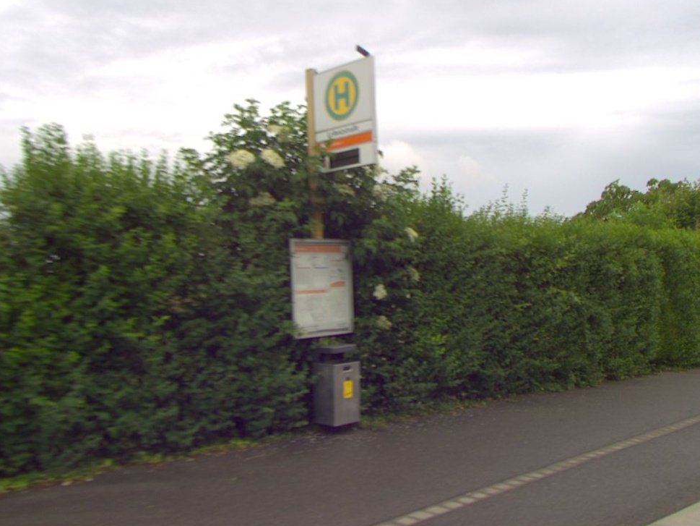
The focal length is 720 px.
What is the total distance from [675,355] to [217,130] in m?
9.73

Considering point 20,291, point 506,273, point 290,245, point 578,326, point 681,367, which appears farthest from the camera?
point 681,367

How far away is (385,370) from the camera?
739 cm

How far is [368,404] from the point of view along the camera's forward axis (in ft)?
24.1

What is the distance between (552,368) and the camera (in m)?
9.88

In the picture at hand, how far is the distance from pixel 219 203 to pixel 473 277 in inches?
133

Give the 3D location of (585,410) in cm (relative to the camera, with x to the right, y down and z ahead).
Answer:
(260, 158, 810)

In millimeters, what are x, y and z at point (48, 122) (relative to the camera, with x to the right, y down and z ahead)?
(-2195, -983, 5131)

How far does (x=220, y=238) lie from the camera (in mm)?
6271

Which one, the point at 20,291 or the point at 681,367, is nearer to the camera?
the point at 20,291

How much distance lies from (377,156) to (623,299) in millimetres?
5805

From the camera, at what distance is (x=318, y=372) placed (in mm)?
6577

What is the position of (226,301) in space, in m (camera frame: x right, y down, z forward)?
(-1.03, 0.31, 5.93)

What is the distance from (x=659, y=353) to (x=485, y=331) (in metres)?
4.92

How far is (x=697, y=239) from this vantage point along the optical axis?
44.3 feet

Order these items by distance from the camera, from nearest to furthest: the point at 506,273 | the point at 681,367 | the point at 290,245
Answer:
the point at 290,245
the point at 506,273
the point at 681,367

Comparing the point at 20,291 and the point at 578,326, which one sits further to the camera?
the point at 578,326

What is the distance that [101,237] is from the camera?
5.17m

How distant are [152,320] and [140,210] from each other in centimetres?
150

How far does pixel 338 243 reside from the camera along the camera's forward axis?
7008 millimetres

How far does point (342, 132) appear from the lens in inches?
261

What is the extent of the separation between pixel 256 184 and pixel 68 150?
77.3 inches

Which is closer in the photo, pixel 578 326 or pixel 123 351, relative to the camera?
pixel 123 351
